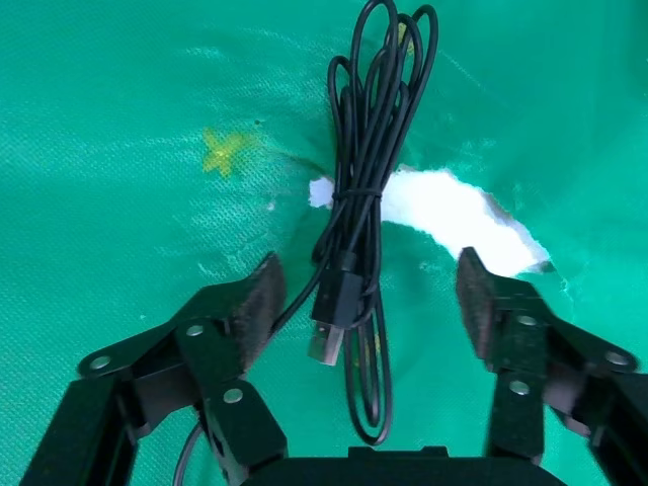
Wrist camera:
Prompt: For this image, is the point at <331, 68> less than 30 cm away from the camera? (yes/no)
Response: yes

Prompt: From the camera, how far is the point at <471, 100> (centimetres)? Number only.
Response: 18.8

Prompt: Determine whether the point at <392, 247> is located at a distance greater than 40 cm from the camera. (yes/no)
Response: no

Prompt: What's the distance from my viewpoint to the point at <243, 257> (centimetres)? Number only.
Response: 16.7

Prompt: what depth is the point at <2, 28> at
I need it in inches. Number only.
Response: 5.9

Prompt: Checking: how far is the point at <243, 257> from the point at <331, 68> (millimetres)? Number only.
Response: 79

